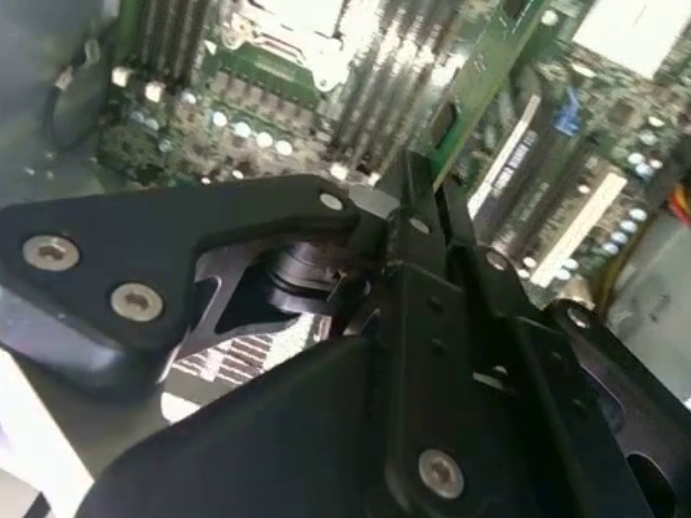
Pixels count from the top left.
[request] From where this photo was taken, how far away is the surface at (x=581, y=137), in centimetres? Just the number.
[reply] 31.3
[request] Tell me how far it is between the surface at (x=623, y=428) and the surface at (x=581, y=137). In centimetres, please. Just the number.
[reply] 24.5
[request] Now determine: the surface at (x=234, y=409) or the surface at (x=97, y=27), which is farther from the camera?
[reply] surface at (x=97, y=27)
